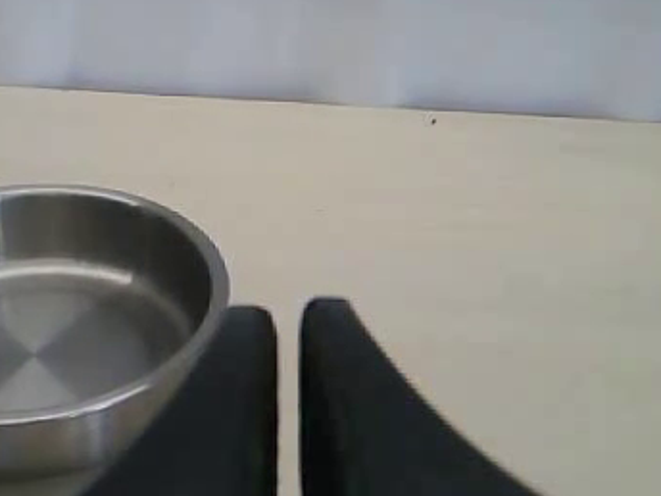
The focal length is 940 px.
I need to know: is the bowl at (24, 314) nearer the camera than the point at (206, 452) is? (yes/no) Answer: no
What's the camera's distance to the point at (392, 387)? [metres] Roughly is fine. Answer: 0.09
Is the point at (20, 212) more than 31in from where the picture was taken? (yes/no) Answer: no
